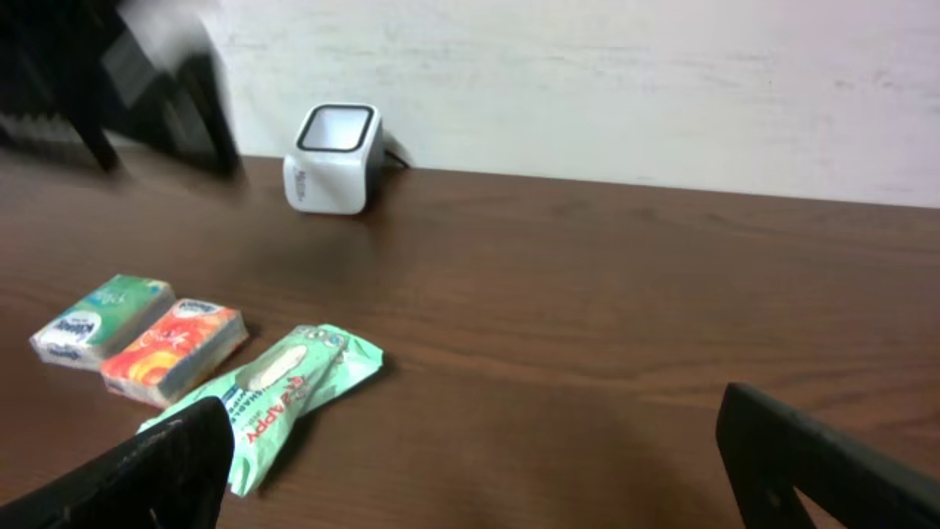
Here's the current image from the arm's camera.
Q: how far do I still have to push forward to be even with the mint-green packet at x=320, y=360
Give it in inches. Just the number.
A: 6.6
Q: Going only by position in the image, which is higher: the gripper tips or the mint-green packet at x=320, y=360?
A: the mint-green packet at x=320, y=360
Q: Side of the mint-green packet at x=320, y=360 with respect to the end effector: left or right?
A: left
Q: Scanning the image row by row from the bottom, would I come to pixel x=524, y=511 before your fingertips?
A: yes
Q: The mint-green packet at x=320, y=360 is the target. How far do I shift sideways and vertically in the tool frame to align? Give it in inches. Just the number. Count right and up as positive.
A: -3.5, -4.1
